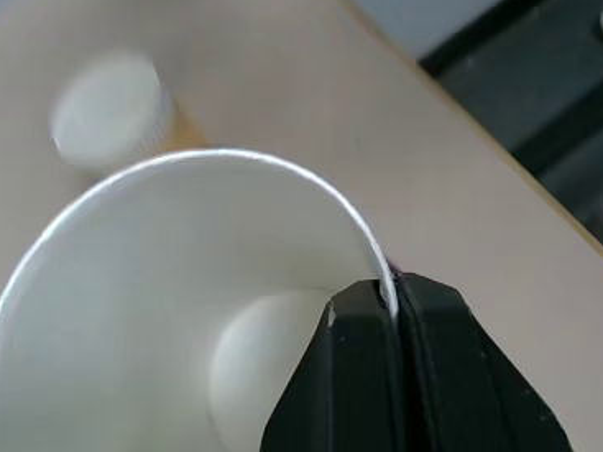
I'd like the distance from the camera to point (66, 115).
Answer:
Roughly 0.37 m
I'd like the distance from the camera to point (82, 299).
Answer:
Roughly 0.12 m
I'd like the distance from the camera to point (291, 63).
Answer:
Roughly 0.41 m
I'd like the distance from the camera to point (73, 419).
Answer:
Roughly 0.12 m
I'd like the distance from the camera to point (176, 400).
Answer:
Roughly 0.14 m
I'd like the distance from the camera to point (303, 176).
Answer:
Roughly 0.10 m
